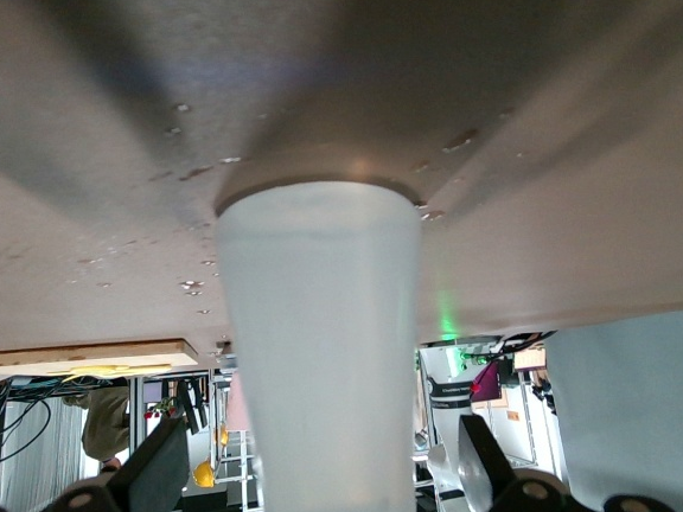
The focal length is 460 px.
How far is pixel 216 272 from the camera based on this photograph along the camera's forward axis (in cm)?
23.2

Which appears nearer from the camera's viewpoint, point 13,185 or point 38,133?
point 38,133

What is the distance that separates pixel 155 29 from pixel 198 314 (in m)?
0.32

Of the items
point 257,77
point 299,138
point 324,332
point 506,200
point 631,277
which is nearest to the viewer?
point 257,77

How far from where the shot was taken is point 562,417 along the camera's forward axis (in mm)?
2046

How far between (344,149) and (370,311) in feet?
0.17

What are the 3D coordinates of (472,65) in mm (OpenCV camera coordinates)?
(25, -36, 87)

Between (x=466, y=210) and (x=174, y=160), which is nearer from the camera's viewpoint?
(x=174, y=160)

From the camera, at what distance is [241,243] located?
0.14 meters

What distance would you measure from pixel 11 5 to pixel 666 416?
75.91 inches

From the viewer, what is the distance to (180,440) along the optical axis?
0.474ft

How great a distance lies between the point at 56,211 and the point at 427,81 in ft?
0.38

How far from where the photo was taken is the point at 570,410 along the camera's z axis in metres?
1.99

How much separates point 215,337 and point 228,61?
1.727 ft

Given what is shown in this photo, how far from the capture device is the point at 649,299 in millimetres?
583

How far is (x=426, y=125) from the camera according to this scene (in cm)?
10.7

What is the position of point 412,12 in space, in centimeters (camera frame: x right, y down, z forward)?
(1.1, -3.9, 7.2)

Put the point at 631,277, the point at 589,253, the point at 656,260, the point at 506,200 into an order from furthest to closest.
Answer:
the point at 631,277, the point at 656,260, the point at 589,253, the point at 506,200

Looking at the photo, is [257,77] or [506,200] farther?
[506,200]

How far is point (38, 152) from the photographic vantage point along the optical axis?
10.5cm

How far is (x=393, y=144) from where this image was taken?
0.376 feet

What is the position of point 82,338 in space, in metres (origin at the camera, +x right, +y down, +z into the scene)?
(-0.254, 0.081, 0.456)

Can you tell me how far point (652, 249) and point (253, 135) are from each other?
0.27 metres
